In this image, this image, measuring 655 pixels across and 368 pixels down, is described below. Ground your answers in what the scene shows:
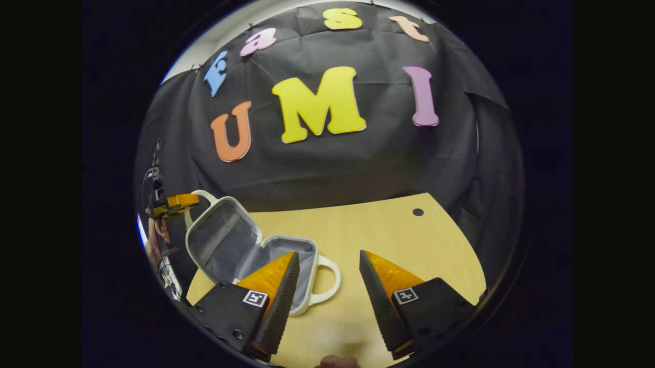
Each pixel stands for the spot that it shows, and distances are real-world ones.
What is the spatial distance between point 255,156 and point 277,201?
0.296 m

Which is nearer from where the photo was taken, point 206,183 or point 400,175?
point 400,175

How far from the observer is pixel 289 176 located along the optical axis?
739mm

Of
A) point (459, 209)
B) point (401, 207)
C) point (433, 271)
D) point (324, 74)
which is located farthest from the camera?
point (459, 209)

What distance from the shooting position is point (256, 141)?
68.7 centimetres

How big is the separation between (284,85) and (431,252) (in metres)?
0.921

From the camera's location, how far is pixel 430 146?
0.614 meters

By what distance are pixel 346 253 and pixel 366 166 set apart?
0.410 metres

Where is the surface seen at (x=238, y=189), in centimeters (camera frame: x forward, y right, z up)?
(82.7, -53.1, -1.7)

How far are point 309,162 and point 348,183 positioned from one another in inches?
8.10

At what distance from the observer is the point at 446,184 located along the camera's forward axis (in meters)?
0.716

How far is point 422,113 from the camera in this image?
521mm

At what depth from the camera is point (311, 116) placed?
1.953ft

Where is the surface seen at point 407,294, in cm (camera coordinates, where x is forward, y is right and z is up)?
(6.3, 4.4, -7.0)

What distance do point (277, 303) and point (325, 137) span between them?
65.0 centimetres

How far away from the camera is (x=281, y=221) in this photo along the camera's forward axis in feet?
2.363

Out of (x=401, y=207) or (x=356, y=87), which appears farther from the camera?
(x=401, y=207)

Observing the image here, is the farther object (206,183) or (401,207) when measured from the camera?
(206,183)

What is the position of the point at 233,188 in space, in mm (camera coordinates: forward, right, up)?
(830, -571, -11)

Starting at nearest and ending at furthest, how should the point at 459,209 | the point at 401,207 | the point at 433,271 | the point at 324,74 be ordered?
the point at 433,271, the point at 324,74, the point at 401,207, the point at 459,209

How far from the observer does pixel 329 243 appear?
0.548 metres

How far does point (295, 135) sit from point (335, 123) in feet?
0.599

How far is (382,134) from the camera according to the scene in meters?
0.594
